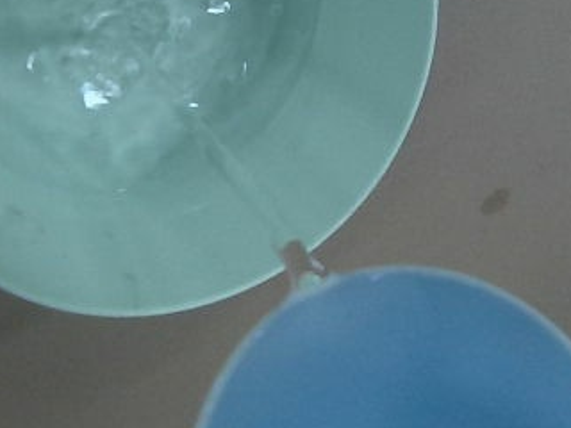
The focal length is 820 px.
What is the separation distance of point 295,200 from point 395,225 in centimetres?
7.8

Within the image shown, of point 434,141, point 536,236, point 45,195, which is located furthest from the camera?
point 536,236

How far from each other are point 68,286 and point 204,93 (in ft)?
0.208

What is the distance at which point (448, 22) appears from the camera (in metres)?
0.247

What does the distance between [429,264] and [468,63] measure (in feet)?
0.249

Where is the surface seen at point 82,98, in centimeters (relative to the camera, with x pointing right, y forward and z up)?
(-4.9, 20.1, 2.8)

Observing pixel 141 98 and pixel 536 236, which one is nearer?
pixel 141 98

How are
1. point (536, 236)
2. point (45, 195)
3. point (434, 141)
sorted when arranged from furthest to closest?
point (536, 236)
point (434, 141)
point (45, 195)

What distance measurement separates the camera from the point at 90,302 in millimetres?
181

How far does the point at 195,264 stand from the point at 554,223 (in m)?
0.171

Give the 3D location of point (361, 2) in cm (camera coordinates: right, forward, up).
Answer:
(1.9, 19.9, 5.2)

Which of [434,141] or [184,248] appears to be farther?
[434,141]

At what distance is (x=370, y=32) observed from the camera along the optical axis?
200 millimetres

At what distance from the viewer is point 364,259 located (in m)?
0.279

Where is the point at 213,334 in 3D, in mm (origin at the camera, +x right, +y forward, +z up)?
(-22, 264, -38)

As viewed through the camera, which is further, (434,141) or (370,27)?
(434,141)

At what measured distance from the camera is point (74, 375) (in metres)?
0.247

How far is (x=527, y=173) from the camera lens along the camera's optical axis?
0.296 metres

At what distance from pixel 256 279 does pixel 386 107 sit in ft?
0.173

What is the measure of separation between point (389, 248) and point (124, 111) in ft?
0.369

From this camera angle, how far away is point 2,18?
0.183 meters

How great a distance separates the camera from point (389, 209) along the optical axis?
27.3 centimetres

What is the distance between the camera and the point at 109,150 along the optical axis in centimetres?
20.9
